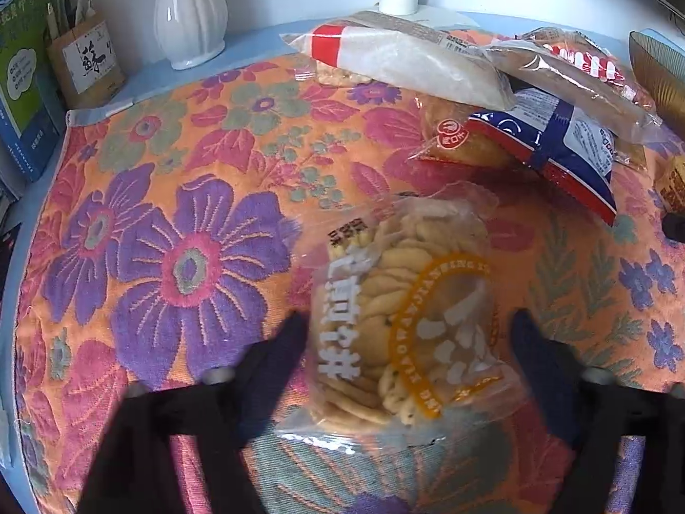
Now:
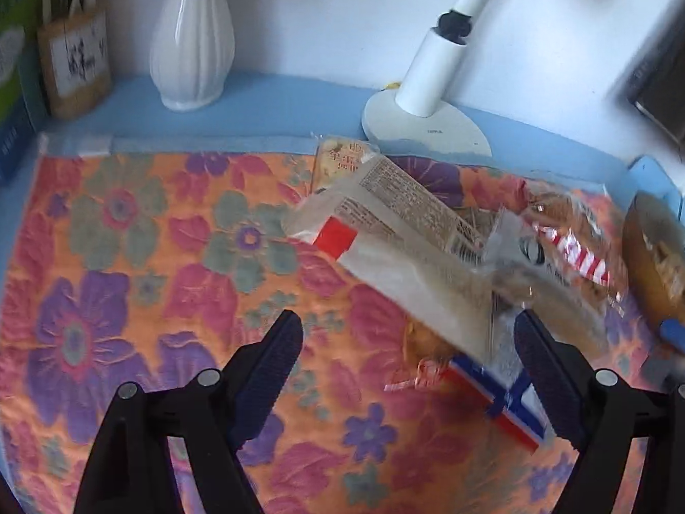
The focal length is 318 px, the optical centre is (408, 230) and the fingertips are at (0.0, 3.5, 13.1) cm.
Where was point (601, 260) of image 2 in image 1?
[608, 63]
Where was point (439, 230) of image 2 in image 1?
[429, 37]
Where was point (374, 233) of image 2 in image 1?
[360, 26]
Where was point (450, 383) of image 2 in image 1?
[478, 144]
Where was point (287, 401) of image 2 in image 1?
[306, 206]
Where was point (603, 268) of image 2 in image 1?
[613, 70]
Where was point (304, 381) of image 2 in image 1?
[324, 185]
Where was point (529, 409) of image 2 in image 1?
[578, 156]
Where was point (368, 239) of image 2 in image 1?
[356, 28]
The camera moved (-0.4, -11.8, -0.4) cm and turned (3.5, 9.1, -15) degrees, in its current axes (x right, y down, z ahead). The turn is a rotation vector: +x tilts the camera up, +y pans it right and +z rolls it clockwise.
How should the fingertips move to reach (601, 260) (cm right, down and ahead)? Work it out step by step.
Match in image 1: (608, 63)
Lens distortion: too large to triangulate
Depth by eye: about 25.2 cm
Right of the camera: about 17.7 cm
Down from the camera: about 2.7 cm
Offset = (right, down, depth) - fingertips = (17.7, 2.7, 25.2) - (0.0, 3.5, 13.1) = (17.7, -0.8, 12.1) cm
Would closing now pinch that exact spot? no
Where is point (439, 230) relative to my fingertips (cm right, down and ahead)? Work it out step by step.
Match in image 1: (429, 37)
Lens distortion: too large to triangulate
Depth by eye: about 20.5 cm
Right of the camera = (x - centre x) * depth / focal length = (439 - 408) * 20.5 / 318 = 2.0 cm
Down from the camera = (y - centre y) * depth / focal length = (230 - 230) * 20.5 / 318 = 0.0 cm
Offset = (right, down, depth) - fingertips = (2.0, 0.0, 20.5) - (0.0, 3.5, 13.1) = (2.0, -3.5, 7.4) cm
Would closing now pinch that exact spot? no
